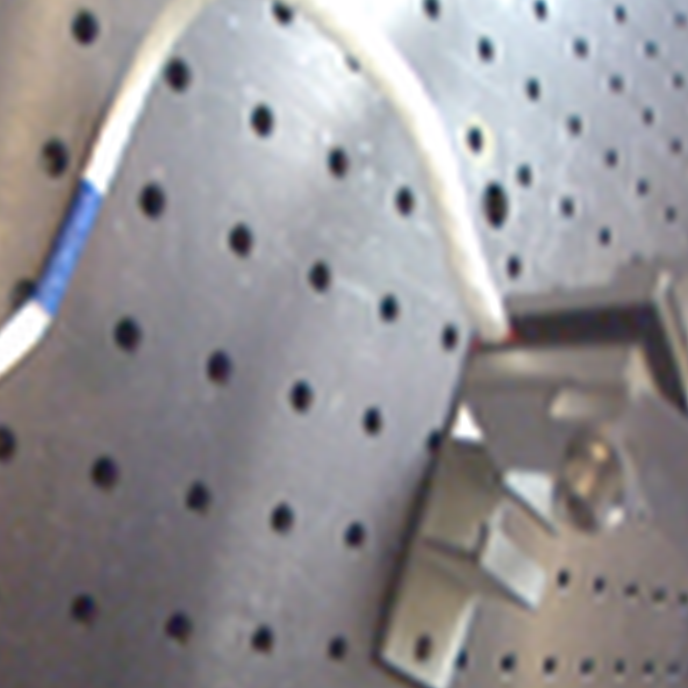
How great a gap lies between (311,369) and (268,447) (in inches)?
0.77

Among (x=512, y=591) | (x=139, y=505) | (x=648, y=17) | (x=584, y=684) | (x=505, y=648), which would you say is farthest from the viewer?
(x=648, y=17)

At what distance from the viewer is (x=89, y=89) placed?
0.528 feet

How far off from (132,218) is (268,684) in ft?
0.313

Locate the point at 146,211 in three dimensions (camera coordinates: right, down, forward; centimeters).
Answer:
(-5.0, -2.5, 18.5)

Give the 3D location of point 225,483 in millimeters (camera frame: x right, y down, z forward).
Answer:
(-29, 26, 182)

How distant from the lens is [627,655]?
288 mm

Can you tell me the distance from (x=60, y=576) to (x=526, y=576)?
0.126m

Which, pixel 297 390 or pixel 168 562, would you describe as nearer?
pixel 168 562

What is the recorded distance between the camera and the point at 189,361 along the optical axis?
17.6 cm

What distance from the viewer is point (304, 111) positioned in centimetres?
19.5

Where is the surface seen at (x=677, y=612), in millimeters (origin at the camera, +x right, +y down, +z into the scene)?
(152, 91, 313)

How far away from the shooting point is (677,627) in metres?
0.314

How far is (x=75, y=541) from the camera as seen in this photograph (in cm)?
15.9

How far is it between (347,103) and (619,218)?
132 mm

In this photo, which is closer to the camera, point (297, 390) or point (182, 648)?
point (182, 648)

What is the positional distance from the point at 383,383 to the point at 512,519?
67mm

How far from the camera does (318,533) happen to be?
0.649ft

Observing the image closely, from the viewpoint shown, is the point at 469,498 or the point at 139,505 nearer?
the point at 139,505

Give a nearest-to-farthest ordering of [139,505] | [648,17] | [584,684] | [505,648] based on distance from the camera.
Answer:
[139,505] → [505,648] → [584,684] → [648,17]

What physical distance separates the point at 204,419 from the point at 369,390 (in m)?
0.050

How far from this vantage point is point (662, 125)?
303 mm

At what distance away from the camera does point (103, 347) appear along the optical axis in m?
0.164
